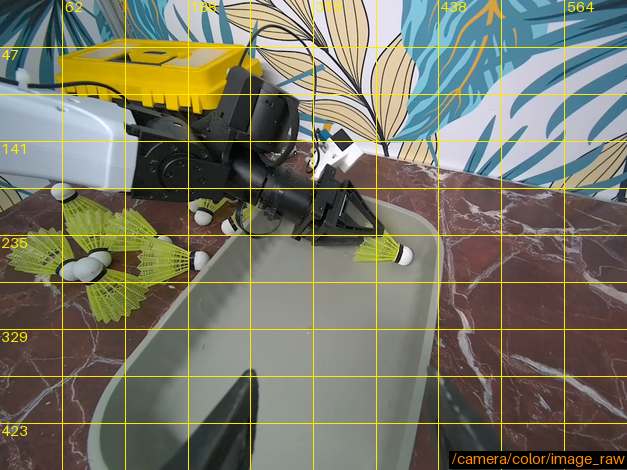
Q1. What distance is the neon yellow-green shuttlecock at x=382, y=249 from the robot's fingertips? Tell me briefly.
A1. Looks like 10.8 inches.

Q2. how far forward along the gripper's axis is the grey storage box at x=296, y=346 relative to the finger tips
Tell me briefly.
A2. 6.2 inches from the fingertips.

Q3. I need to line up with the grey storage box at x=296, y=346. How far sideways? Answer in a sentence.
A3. It's 2.1 inches left.

